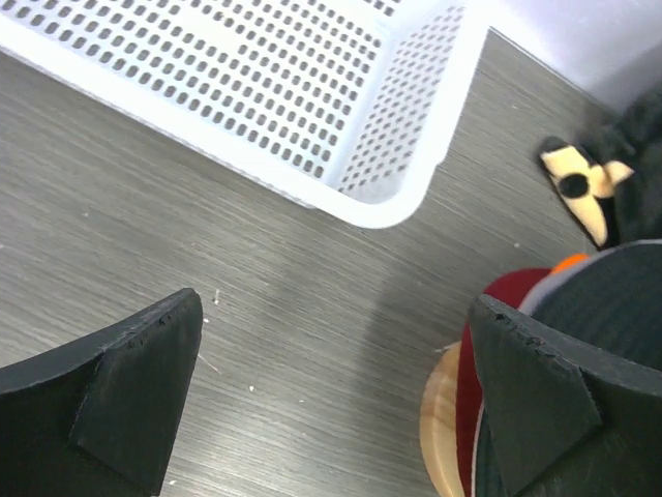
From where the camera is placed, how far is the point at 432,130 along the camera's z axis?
0.902ft

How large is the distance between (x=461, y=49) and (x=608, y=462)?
11.24 inches

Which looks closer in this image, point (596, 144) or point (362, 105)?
point (362, 105)

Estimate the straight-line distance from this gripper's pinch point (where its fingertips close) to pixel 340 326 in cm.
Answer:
19.3

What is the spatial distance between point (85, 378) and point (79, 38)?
320 millimetres

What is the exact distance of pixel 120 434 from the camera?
0.311 ft

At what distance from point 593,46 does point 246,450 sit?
1.669ft

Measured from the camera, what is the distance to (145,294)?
11.77 inches

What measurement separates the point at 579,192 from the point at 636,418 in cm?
41.9

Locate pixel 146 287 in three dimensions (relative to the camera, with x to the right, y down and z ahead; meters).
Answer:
(-0.123, 0.026, 0.300)

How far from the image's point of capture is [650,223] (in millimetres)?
396

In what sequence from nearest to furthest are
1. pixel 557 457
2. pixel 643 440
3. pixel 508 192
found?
pixel 643 440
pixel 557 457
pixel 508 192

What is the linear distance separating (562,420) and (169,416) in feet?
0.317

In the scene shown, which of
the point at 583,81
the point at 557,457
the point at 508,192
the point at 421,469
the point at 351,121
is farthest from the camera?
the point at 583,81

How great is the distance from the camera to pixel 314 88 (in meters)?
0.373

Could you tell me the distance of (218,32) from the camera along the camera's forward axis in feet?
1.155

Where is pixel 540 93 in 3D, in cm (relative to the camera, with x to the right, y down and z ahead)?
(22.1, -16.3, 46.6)

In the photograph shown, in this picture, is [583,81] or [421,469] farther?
[583,81]

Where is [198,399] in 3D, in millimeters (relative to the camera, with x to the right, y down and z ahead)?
(-88, 99, 295)

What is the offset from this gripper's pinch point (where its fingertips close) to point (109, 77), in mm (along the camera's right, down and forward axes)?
(-110, -103, 72)

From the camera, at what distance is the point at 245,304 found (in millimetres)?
319

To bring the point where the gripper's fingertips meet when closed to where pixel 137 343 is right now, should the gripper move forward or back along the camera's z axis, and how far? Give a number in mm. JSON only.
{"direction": "back", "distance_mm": 47}

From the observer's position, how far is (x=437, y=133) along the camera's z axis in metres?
0.275

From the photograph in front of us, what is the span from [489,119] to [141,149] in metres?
0.317

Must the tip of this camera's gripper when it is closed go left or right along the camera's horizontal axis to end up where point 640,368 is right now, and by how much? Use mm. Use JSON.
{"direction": "right", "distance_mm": 58}

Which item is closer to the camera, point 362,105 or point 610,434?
point 610,434

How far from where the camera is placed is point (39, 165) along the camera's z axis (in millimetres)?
296
